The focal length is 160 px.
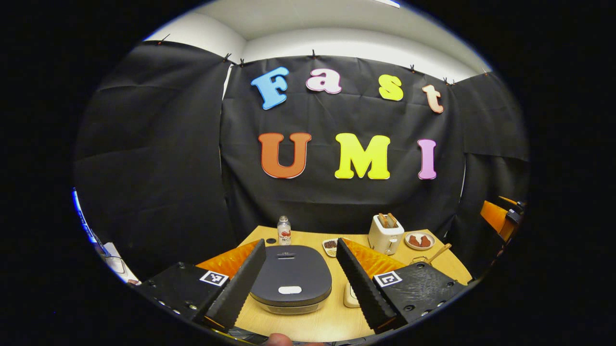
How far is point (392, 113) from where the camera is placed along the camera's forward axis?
29.67 inches

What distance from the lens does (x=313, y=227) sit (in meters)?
0.85

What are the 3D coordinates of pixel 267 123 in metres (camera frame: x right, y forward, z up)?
(-0.236, 0.851, 0.348)

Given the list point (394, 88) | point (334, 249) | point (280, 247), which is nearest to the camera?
point (280, 247)

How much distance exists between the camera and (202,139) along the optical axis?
2.331 feet

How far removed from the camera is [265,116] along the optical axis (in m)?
0.85

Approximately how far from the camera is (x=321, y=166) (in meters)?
0.85

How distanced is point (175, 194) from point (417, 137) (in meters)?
1.42

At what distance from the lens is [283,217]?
0.63m

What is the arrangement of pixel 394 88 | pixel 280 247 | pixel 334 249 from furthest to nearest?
pixel 394 88
pixel 334 249
pixel 280 247

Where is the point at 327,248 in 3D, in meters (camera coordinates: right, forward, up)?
(0.095, 0.611, -0.376)

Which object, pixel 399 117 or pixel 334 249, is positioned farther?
pixel 399 117

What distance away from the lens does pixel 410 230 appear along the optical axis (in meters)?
0.75

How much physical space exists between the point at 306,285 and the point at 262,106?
0.99 meters

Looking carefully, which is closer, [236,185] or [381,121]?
[381,121]

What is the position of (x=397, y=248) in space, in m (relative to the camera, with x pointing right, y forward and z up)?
(0.430, 0.553, -0.400)

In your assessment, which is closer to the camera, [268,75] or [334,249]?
[334,249]

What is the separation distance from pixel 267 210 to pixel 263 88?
88.3 cm

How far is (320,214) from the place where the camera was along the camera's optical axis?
2.783 feet

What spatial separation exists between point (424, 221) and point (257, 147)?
3.853 feet

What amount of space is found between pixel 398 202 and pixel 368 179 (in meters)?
0.25

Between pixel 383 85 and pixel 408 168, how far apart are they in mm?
613

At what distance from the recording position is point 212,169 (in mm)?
801
